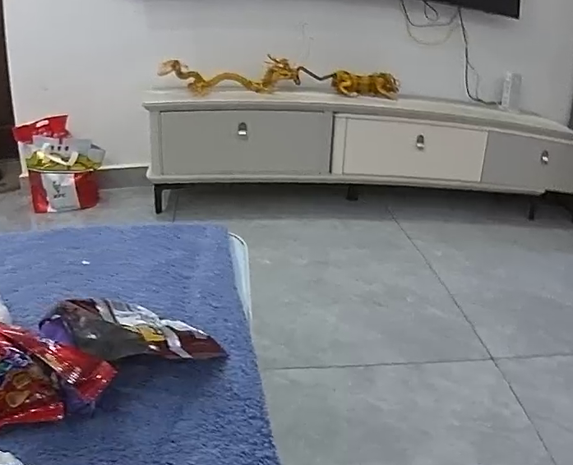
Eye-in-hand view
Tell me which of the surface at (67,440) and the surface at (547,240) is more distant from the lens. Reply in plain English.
The surface at (547,240) is the farther one.

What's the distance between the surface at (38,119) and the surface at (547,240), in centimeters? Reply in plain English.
Around 207 cm.

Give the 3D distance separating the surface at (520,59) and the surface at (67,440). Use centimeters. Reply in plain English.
Looks like 226 cm.

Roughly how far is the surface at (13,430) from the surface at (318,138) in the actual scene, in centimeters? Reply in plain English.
Straight line: 158 cm.

